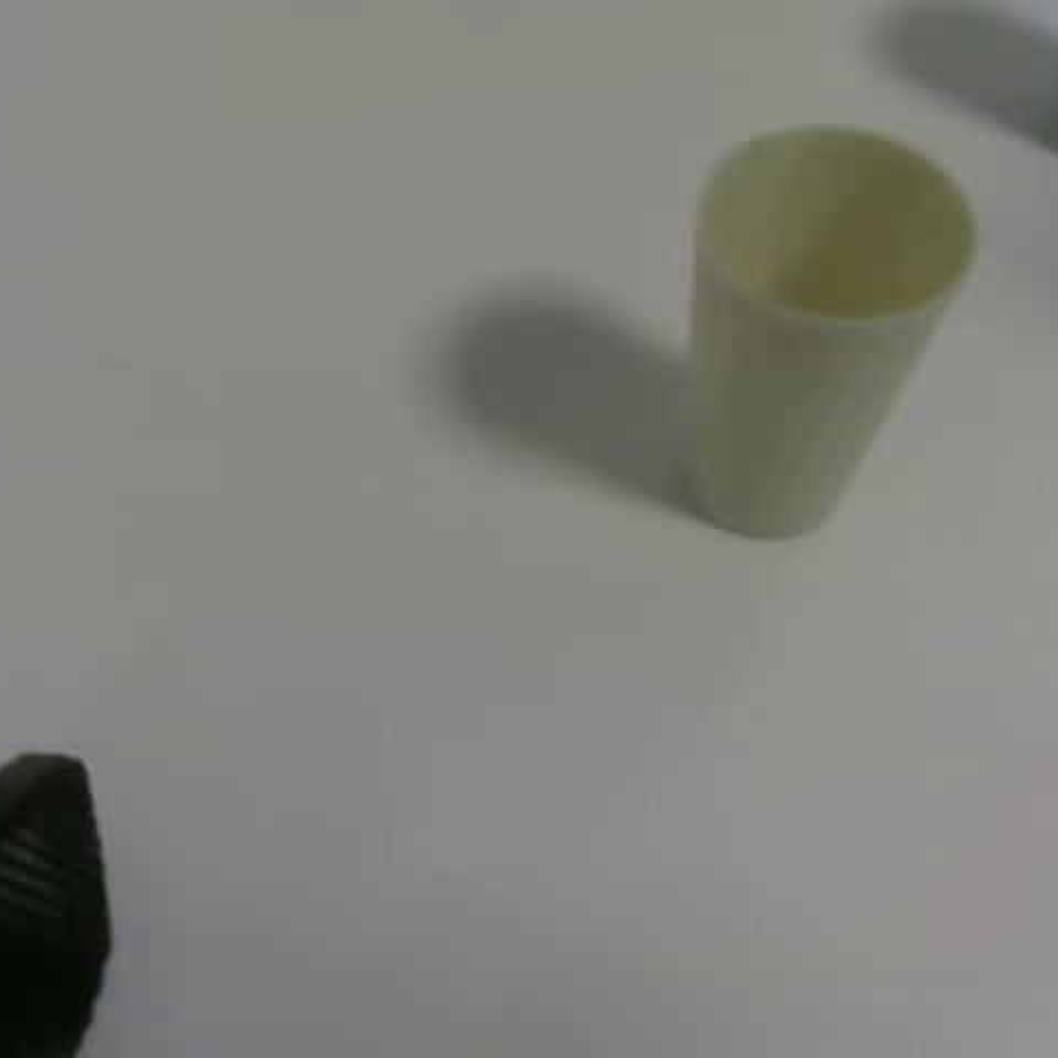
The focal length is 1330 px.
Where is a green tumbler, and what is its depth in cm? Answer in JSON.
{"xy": [823, 331], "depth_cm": 29.3}
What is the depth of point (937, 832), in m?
0.321
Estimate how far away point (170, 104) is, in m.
0.488
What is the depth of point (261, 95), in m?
0.494
